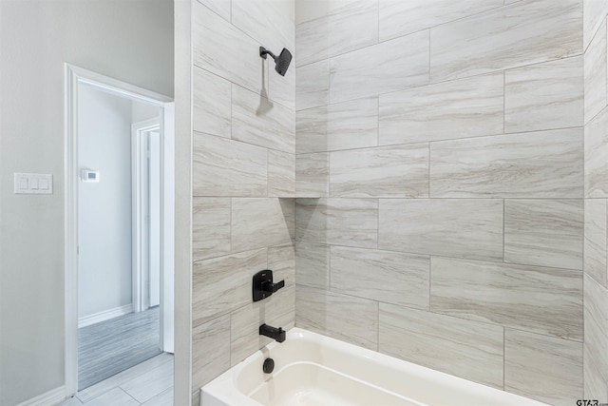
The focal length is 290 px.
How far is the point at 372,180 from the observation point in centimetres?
146

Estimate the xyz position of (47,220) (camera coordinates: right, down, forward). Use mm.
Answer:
(-1586, 106, 1802)

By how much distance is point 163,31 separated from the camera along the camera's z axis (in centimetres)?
246

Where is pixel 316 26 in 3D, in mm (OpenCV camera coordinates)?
(73, -1001, 1646)

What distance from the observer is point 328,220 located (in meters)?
1.60

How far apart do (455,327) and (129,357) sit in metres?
2.45

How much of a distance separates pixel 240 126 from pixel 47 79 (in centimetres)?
141

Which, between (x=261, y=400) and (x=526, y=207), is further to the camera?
(x=261, y=400)

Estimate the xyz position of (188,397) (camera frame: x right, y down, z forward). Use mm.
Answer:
(-454, 765, 1143)

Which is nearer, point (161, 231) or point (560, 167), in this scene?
point (560, 167)

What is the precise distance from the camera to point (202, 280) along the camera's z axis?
3.87 feet

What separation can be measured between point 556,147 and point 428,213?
1.66ft

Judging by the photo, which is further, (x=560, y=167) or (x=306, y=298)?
(x=306, y=298)

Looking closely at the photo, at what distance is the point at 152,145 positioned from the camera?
329 centimetres

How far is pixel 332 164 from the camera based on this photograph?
158 centimetres

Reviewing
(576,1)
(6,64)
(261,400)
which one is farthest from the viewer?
(6,64)

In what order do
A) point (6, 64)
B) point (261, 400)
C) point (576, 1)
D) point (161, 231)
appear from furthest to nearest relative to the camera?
point (161, 231), point (6, 64), point (261, 400), point (576, 1)

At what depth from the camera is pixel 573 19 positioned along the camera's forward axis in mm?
1051

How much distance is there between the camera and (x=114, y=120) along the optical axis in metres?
3.16

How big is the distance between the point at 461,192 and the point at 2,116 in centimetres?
242

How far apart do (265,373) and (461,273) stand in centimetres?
103

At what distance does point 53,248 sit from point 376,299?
1.98 meters

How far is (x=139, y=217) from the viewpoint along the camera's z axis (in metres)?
3.26
